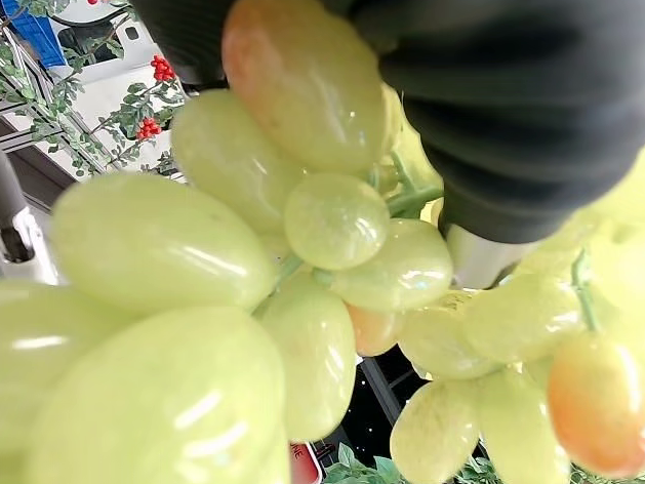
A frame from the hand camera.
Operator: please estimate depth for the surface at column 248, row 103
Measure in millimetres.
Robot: about 68 millimetres
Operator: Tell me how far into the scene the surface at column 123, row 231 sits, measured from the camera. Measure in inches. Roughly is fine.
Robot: about 2 inches
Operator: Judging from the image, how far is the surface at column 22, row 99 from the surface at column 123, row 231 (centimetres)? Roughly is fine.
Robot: about 85 centimetres
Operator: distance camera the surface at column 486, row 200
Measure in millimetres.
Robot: about 62 millimetres
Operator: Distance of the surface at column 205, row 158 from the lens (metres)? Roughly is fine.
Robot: about 0.07 metres
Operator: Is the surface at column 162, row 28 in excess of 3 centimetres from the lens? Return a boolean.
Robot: true
